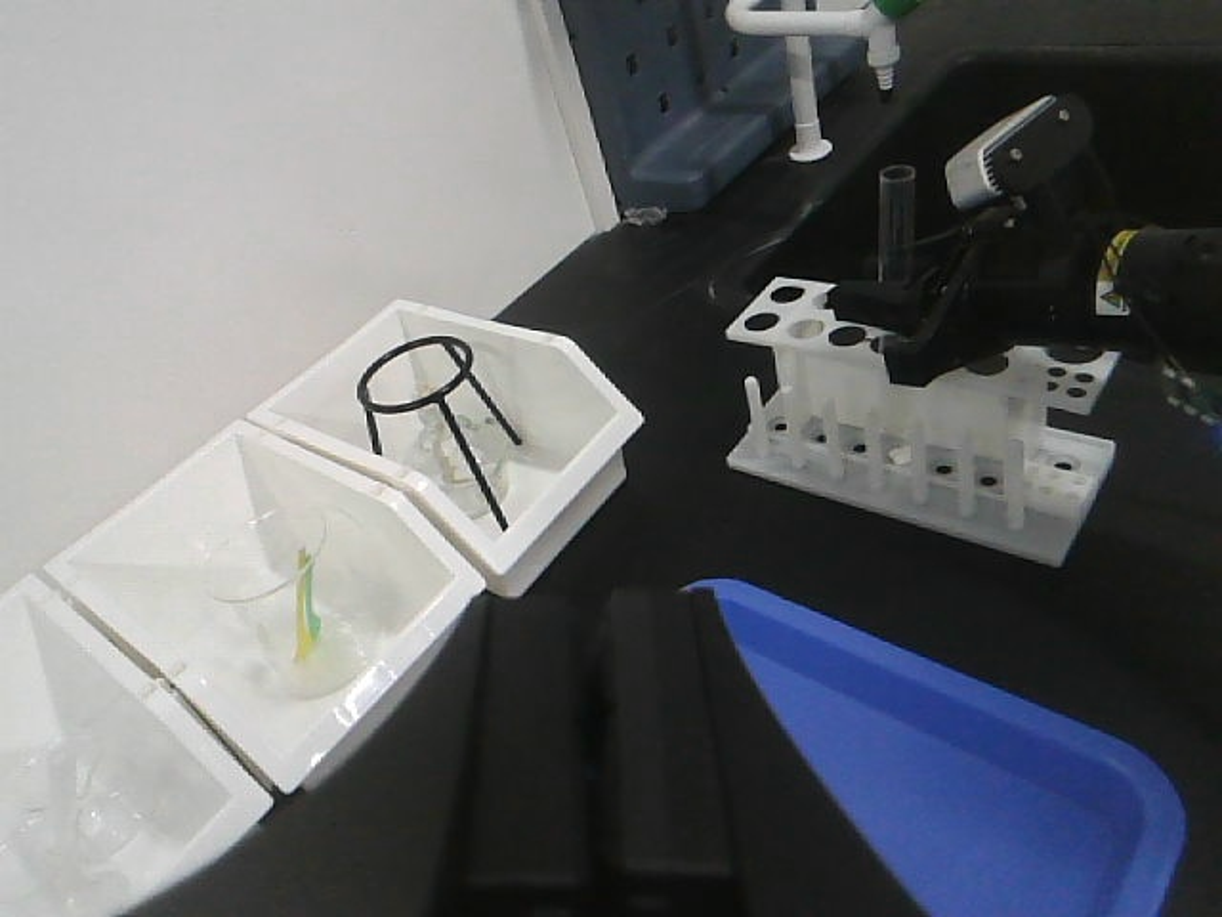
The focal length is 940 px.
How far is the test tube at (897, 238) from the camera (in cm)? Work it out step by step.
Actual size ≈ 6.2 cm
Edges: (897, 165), (897, 281)
Apparent size = 281 - 165 = 116 px
Distance from the camera = focal length · actual size / apparent size = 940 · 6.2 / 116 = 50.2 cm
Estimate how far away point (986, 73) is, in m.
1.047
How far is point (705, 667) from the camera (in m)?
0.101
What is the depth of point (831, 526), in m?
0.599
